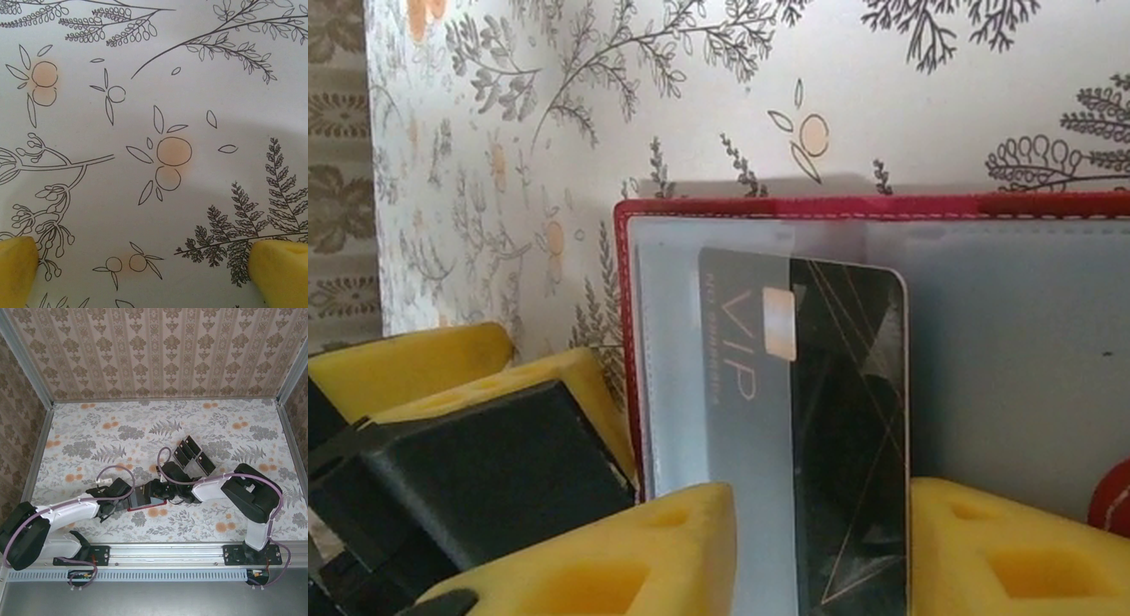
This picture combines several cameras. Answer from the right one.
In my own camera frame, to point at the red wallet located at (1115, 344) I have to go up.
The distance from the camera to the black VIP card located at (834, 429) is 10.7 cm.
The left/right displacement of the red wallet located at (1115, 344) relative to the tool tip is 3.3 cm right.
